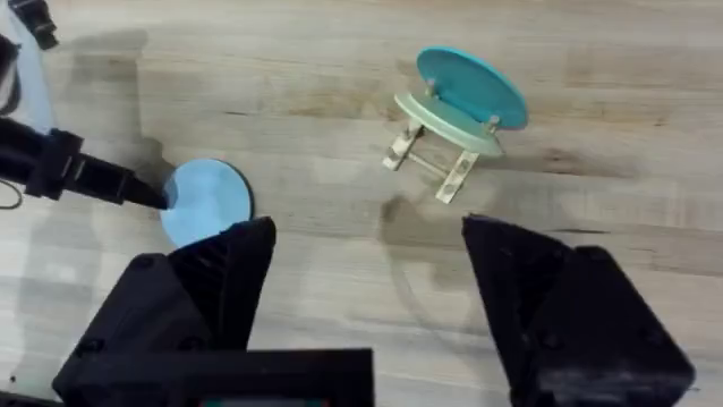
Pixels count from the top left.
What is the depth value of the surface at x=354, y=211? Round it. Approximately 47 centimeters.
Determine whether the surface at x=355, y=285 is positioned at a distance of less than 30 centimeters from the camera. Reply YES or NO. NO
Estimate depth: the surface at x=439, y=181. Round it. That's 45 centimeters.
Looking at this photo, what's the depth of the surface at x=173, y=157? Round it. Somewhere near 51 centimeters.
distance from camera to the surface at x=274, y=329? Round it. The surface at x=274, y=329 sits about 49 centimeters away.
